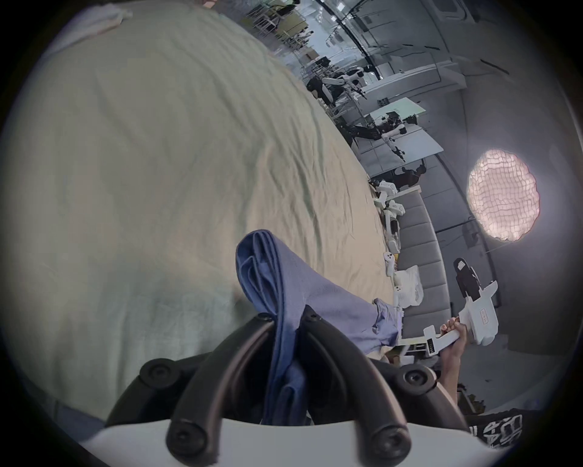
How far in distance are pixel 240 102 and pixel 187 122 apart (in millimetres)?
133

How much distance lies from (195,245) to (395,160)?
3346 millimetres

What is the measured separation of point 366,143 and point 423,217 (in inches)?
120.48

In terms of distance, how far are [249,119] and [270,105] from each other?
121 mm

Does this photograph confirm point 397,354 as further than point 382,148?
No

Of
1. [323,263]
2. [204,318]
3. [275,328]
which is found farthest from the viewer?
[323,263]

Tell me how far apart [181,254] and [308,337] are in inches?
4.43

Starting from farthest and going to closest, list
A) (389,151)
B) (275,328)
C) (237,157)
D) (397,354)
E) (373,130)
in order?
(389,151) → (373,130) → (397,354) → (237,157) → (275,328)

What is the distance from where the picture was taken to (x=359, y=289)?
410mm

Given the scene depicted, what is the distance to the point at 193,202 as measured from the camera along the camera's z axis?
0.457 feet

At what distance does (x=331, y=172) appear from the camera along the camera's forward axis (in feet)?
1.562

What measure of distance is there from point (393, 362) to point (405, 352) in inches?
7.72

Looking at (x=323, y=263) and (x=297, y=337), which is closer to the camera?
(x=297, y=337)

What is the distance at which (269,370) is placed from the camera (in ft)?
0.237

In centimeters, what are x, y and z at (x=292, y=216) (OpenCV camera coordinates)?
(0.1, -2.7, 26.0)

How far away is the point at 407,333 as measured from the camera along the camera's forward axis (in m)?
0.815

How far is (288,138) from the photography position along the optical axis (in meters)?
0.325

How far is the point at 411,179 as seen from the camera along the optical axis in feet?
11.895

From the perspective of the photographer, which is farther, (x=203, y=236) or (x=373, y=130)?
(x=373, y=130)

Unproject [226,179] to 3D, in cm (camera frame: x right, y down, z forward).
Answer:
(-7.3, -6.1, 17.7)

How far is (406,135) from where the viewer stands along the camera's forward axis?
2610 mm

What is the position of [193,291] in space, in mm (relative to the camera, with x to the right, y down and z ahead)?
(-80, 47, 120)

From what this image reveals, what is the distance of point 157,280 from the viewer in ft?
0.325
